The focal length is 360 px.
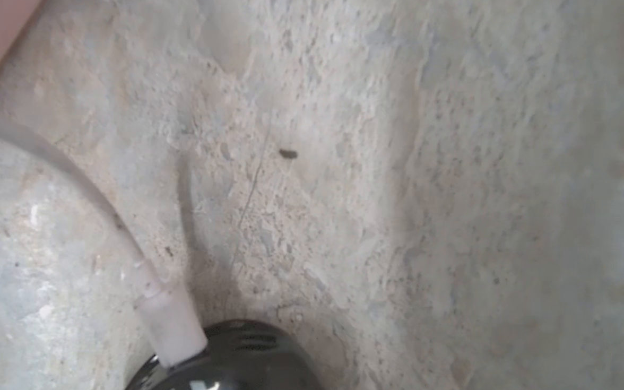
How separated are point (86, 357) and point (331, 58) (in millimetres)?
102

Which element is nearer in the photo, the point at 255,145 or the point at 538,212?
the point at 255,145

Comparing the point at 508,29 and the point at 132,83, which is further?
the point at 508,29

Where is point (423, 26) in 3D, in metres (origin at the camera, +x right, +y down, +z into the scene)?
(0.027, -0.041, 0.103)

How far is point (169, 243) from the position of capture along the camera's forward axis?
9.1cm

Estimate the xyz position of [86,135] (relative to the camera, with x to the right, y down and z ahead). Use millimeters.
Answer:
(-59, -15, 84)

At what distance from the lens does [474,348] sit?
11.6cm

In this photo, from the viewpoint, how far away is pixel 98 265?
3.43 inches

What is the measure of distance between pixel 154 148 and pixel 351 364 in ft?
0.264

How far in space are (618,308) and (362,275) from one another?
0.078 metres

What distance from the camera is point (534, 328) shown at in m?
0.120

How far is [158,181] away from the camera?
0.293 ft

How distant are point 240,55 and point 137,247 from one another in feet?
0.177

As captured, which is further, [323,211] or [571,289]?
[571,289]

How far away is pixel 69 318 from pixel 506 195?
0.126 metres

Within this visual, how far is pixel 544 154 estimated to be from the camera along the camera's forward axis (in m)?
0.115

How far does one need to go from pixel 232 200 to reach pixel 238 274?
1.9cm

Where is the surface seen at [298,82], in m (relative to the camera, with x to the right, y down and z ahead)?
(-0.005, -0.027, 0.096)

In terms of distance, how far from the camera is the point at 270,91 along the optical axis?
0.095 meters

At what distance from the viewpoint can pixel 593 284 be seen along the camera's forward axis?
0.123m

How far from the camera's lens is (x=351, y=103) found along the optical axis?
0.329 ft
